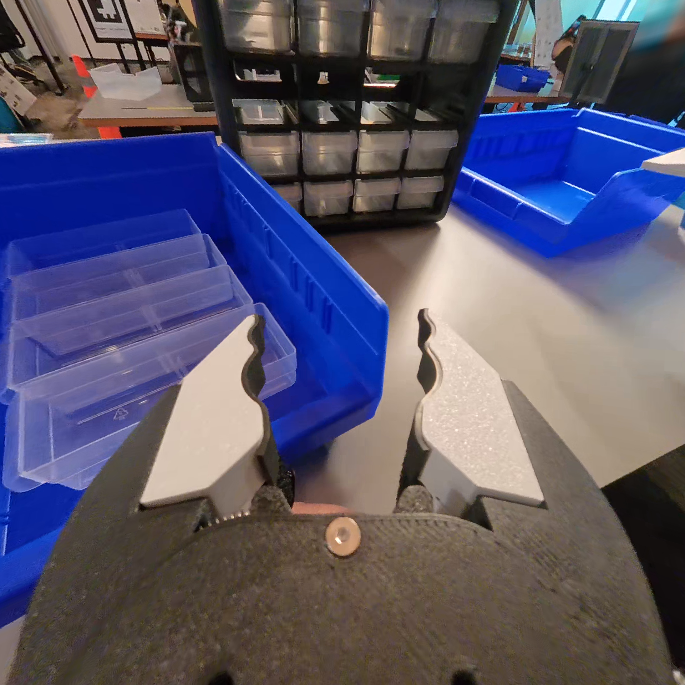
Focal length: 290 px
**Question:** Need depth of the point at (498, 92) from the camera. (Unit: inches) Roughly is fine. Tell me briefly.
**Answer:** Maybe 74 in.

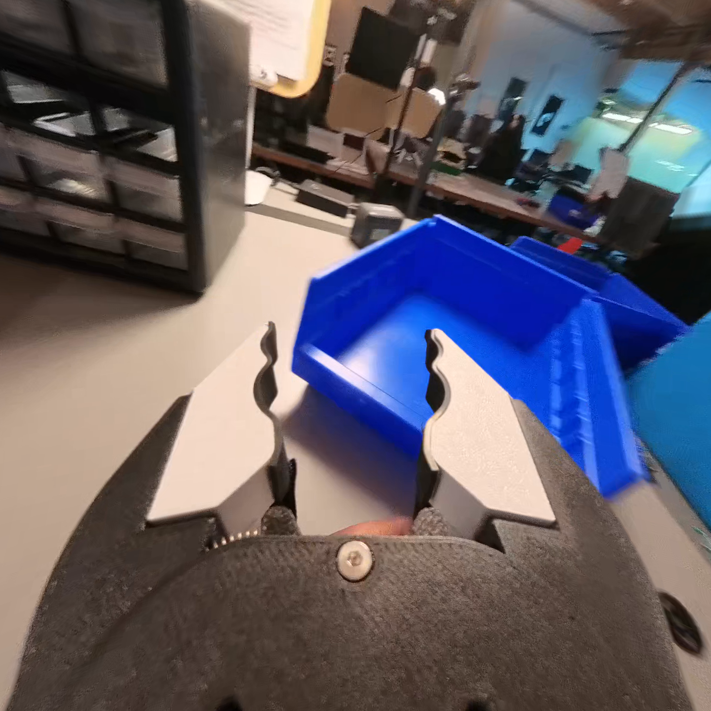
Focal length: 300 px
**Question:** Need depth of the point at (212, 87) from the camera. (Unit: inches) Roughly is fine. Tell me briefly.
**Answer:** Maybe 8 in.

